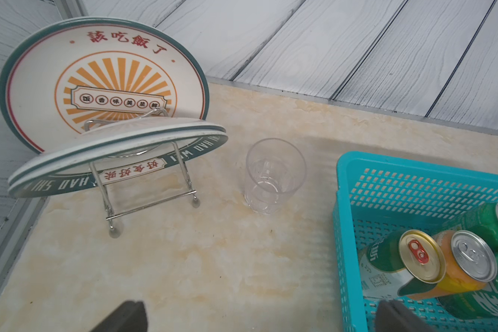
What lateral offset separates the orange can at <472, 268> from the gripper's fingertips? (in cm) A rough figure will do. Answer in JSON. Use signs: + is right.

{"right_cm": 24}

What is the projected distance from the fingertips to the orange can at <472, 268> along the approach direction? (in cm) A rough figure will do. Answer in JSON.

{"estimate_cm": 13}

